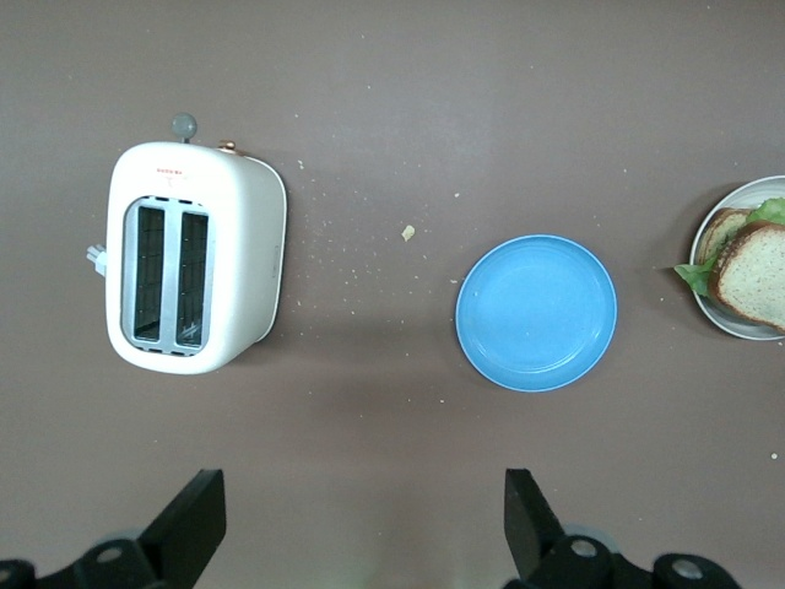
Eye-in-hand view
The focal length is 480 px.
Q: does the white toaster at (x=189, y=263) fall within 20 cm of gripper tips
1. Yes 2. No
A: 2
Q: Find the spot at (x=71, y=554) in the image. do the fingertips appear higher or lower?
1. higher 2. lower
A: 1
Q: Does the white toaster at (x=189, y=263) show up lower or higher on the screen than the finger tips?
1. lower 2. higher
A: 2
